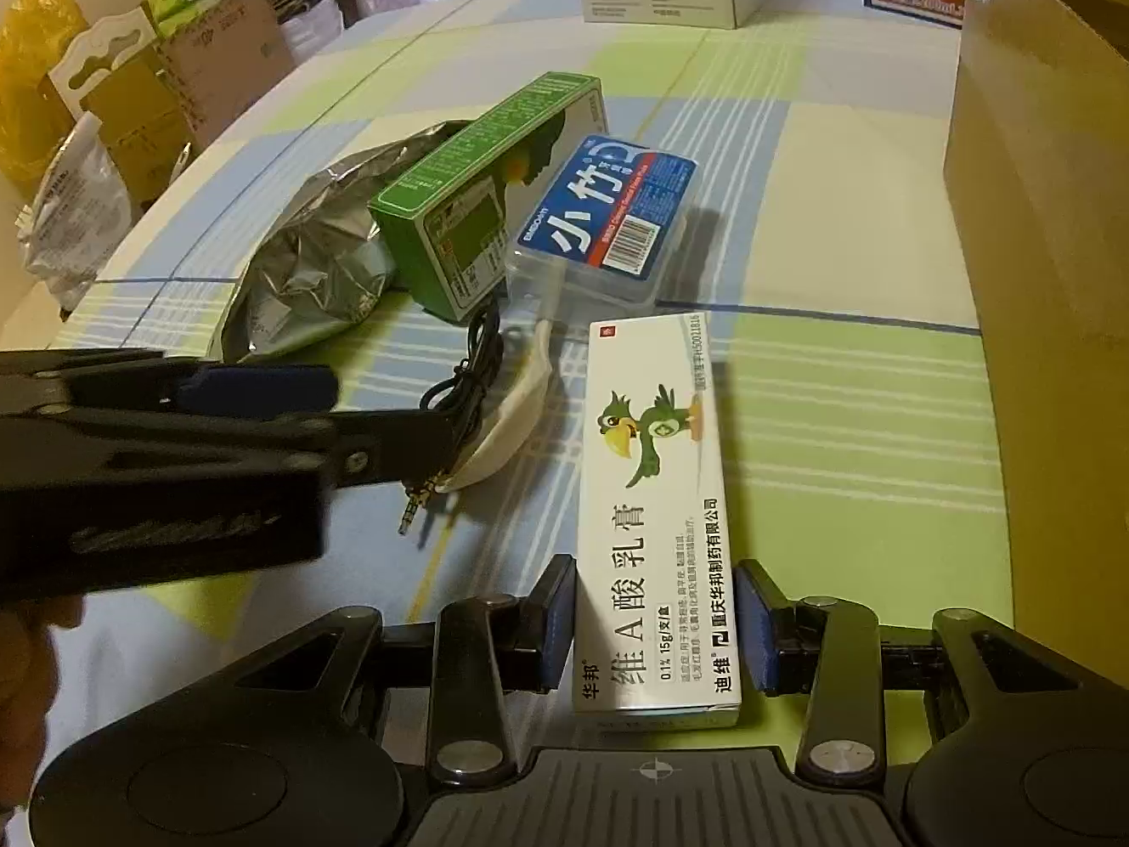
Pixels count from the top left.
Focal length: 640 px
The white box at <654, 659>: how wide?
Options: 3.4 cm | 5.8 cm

3.4 cm

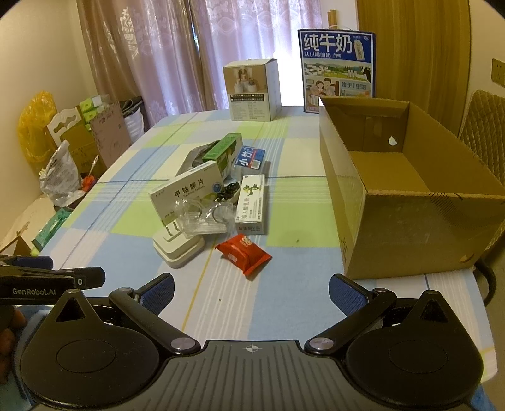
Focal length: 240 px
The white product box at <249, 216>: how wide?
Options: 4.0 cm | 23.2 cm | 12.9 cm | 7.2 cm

4.0 cm

